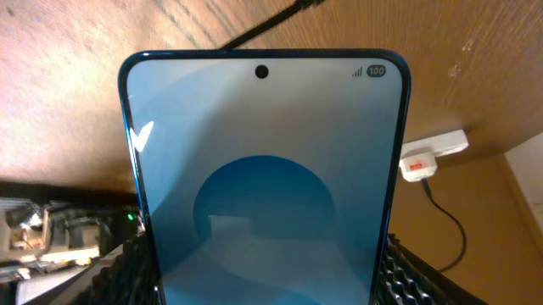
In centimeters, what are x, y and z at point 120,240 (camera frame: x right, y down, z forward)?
(-25.4, 14.5, 45.7)

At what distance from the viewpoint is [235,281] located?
0.091 meters

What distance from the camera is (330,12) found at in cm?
15.4

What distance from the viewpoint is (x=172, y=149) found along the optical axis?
0.254 feet

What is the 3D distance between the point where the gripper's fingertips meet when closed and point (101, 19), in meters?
0.134

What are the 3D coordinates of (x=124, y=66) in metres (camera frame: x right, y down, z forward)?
(-0.039, -0.023, 0.072)

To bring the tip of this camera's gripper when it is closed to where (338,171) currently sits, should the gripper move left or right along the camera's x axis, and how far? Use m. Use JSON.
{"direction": "right", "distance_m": 0.020}

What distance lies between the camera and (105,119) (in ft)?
0.729

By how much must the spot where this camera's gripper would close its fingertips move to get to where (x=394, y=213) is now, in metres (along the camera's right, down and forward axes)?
(0.360, 0.143, 0.705)

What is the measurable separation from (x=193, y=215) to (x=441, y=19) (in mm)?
193

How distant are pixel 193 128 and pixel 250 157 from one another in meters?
0.017

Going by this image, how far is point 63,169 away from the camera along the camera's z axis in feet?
1.016

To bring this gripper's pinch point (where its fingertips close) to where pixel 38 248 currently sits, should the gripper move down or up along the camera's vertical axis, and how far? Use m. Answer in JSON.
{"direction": "down", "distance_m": 0.114}

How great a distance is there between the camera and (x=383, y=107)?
0.072 m

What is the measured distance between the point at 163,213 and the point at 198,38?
0.111 m

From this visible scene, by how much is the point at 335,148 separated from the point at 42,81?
0.617 ft

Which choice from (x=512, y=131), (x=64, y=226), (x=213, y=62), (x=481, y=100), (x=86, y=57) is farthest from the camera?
(x=512, y=131)

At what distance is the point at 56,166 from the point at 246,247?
311 mm

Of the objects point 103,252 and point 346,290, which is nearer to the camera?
point 346,290

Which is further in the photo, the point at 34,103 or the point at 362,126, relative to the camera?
the point at 34,103

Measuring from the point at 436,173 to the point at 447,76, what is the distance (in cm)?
63.9

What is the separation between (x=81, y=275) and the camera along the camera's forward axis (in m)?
0.065

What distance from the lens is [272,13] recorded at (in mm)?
148

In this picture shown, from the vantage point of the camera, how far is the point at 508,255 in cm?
67.6

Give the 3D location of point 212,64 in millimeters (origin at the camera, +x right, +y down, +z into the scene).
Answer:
(-15, -23, 70)

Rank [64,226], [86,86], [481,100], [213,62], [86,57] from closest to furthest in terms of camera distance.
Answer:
[213,62] < [86,57] < [86,86] < [481,100] < [64,226]
